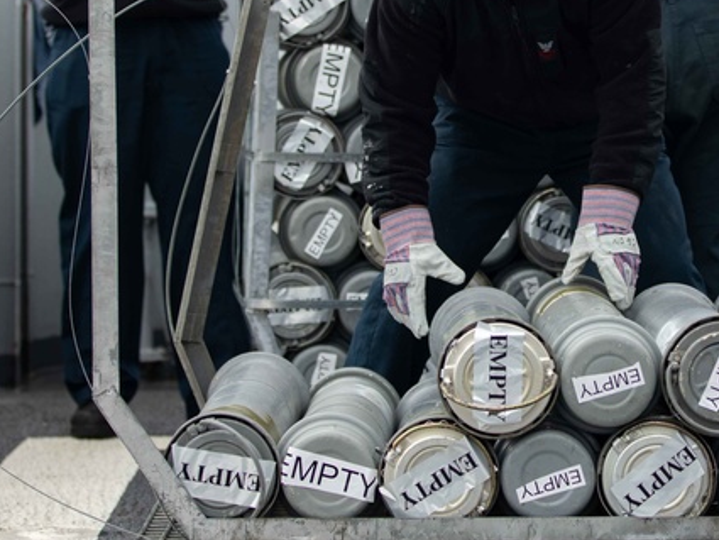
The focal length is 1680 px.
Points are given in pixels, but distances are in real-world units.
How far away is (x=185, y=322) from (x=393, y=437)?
142 cm

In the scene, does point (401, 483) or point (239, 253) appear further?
point (239, 253)

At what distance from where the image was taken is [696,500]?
3.69 metres

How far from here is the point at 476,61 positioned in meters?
4.14

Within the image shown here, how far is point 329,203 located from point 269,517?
2.08 m

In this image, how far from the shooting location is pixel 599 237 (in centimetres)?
401

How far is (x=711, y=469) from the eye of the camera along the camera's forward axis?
12.1 feet

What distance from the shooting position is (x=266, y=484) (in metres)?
3.72

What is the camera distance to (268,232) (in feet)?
18.2

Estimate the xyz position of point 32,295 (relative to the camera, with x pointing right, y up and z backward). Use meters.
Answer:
(-1.33, -0.10, -7.10)

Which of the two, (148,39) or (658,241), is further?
(148,39)

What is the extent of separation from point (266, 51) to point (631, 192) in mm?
1919

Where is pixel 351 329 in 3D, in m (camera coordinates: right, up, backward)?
(-0.03, -0.20, -5.72)

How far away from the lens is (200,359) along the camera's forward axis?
505 centimetres

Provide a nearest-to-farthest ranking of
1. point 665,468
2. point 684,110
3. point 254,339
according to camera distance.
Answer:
point 665,468 < point 684,110 < point 254,339

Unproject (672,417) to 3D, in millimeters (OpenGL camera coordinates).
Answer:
(696, -329, -3729)

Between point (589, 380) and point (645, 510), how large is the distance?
12.4 inches

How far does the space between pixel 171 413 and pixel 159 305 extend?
3.05ft

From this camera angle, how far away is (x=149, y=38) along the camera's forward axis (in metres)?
5.74

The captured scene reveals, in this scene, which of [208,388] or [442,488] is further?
[208,388]

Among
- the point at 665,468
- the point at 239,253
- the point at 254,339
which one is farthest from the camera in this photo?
the point at 239,253

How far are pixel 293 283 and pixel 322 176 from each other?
371 millimetres

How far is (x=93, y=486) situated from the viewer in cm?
515
